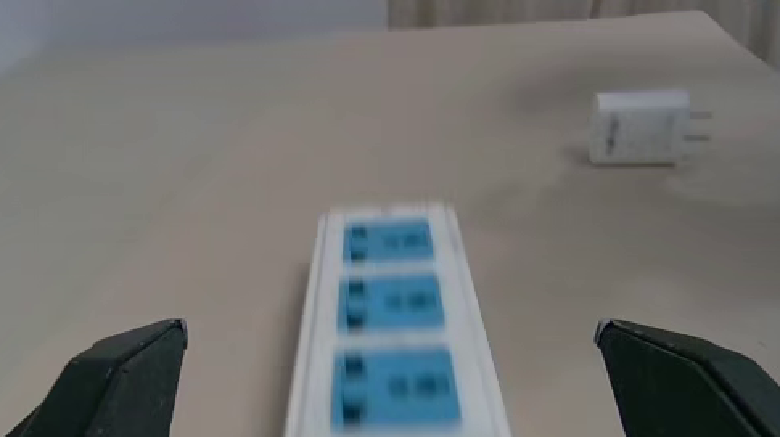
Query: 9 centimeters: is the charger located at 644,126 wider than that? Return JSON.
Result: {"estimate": false}
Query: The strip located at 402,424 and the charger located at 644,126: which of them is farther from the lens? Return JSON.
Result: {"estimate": "charger"}
